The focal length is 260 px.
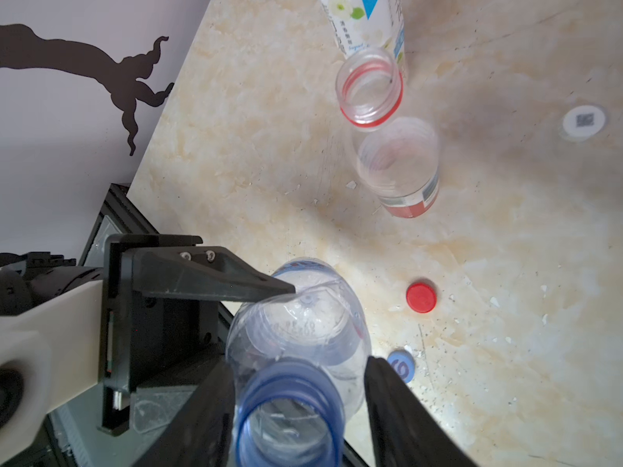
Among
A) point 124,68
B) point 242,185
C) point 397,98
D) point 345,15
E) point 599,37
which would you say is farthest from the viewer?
point 124,68

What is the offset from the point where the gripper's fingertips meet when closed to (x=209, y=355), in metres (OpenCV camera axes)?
(-0.061, 0.025, 0.069)

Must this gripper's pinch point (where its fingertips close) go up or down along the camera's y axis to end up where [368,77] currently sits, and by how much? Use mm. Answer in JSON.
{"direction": "up", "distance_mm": 118}

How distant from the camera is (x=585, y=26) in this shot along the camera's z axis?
0.27 meters

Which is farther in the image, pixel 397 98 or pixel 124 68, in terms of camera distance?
pixel 124 68

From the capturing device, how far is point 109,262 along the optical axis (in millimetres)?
139

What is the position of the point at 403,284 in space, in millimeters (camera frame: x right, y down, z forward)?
(109, 56, 321)

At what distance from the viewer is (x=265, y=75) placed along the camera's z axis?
0.43m

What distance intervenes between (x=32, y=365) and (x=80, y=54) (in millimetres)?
577

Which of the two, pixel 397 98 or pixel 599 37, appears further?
pixel 599 37

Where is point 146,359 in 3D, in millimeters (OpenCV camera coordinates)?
(-89, 63, 139)

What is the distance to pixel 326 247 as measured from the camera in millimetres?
364

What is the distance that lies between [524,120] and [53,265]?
457 millimetres

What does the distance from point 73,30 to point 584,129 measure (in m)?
0.72

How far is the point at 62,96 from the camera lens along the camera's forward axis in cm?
44.6

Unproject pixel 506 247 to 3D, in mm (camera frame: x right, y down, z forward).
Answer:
(202, 13, 283)

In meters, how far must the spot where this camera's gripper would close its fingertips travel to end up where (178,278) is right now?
0.08

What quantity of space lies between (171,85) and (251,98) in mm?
285

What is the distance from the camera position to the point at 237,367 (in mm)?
106

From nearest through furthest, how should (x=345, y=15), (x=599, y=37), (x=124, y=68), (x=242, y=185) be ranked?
(x=345, y=15) < (x=599, y=37) < (x=242, y=185) < (x=124, y=68)

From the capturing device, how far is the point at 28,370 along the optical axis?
90 millimetres

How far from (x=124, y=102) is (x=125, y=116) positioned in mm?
28

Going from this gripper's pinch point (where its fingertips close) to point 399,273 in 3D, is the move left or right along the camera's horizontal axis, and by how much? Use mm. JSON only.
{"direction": "right", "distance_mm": 110}

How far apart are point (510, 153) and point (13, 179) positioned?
2.554 ft

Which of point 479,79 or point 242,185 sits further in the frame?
point 242,185

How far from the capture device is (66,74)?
436mm

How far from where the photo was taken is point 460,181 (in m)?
0.30
